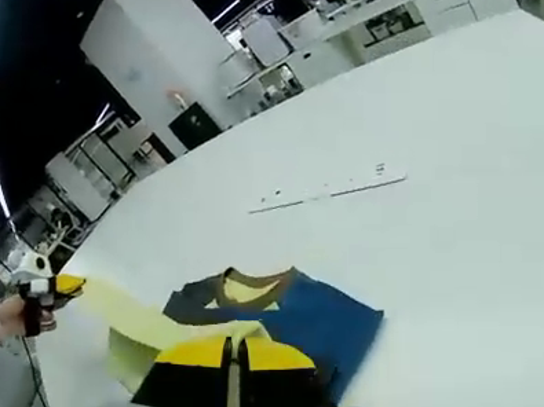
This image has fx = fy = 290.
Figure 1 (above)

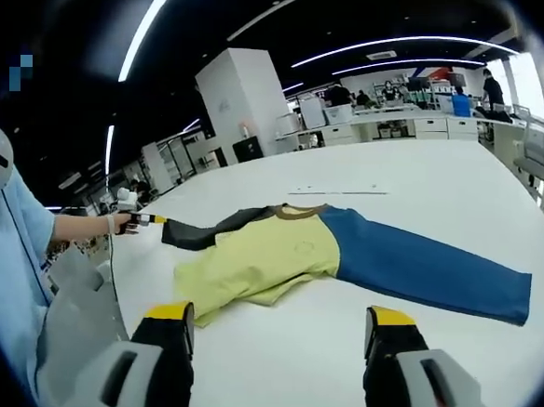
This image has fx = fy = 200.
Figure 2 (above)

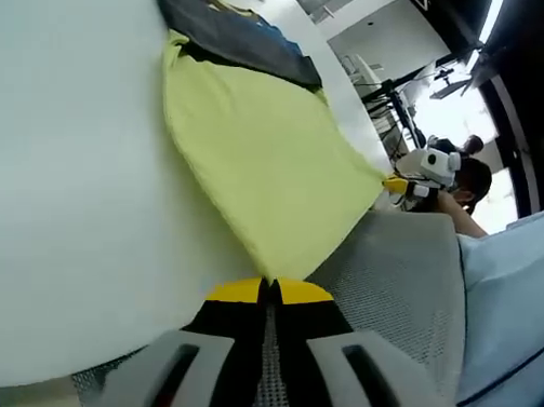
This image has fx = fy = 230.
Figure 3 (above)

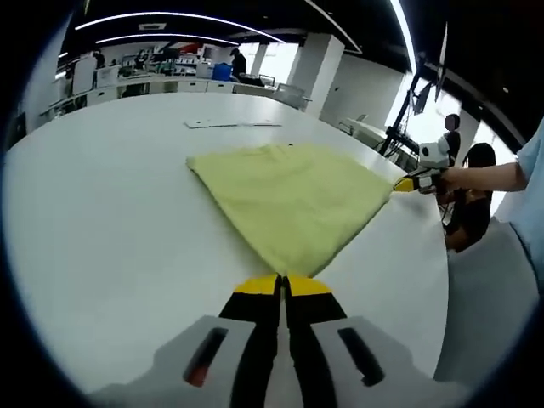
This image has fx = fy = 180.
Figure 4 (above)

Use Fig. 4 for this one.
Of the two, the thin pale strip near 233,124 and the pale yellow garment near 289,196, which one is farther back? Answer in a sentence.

Comparing the pale yellow garment near 289,196 and the thin pale strip near 233,124, the more distant object is the thin pale strip.

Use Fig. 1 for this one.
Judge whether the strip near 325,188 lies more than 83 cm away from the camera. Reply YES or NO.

NO

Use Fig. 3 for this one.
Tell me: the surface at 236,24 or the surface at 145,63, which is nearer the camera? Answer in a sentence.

Between the surface at 145,63 and the surface at 236,24, the nearer to the camera turns out to be the surface at 145,63.

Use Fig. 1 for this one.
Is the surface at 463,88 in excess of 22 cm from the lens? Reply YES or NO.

YES

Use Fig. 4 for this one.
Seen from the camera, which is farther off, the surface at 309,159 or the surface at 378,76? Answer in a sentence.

Between the surface at 309,159 and the surface at 378,76, the object deeper in the scene is the surface at 378,76.

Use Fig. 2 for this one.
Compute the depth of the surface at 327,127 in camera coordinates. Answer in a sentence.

The surface at 327,127 is at a depth of 224.6 cm.

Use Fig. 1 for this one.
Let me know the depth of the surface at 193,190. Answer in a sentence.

The camera depth at the surface at 193,190 is 88.0 cm.

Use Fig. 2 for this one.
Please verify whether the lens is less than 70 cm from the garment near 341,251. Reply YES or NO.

YES

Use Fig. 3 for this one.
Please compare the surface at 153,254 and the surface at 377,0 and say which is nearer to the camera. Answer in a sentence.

In the comparison between the surface at 153,254 and the surface at 377,0, the closer to the camera is the surface at 153,254.

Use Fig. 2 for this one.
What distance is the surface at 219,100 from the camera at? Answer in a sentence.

The surface at 219,100 appears at a camera distance of 294.6 cm.

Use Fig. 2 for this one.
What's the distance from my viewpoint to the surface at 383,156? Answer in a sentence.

The depth of the surface at 383,156 is 66.5 cm.

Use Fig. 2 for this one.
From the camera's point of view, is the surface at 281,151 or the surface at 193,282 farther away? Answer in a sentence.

Between the surface at 281,151 and the surface at 193,282, the one that lies farther from the camera is the surface at 281,151.

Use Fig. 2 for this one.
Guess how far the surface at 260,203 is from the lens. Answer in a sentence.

The surface at 260,203 is at a depth of 62.0 cm.

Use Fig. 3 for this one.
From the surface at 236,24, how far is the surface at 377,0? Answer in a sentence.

The real-world distance between the surface at 236,24 and the surface at 377,0 is approximately 473.5 cm.

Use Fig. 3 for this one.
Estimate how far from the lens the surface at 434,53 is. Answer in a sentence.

Relative to the camera, the surface at 434,53 sits at a depth of 301.8 cm.

